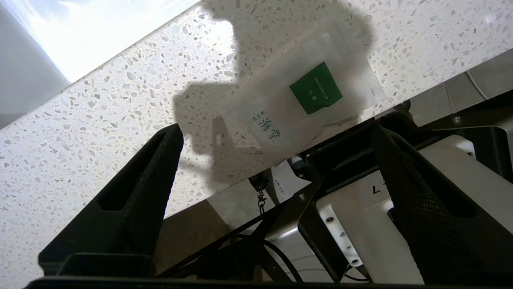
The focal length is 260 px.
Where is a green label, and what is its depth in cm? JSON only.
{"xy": [304, 106], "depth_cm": 19.4}
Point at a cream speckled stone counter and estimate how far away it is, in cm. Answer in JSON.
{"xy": [99, 120], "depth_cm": 19.9}
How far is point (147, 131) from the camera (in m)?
0.205
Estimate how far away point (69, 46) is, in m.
0.242
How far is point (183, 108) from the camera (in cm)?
19.9
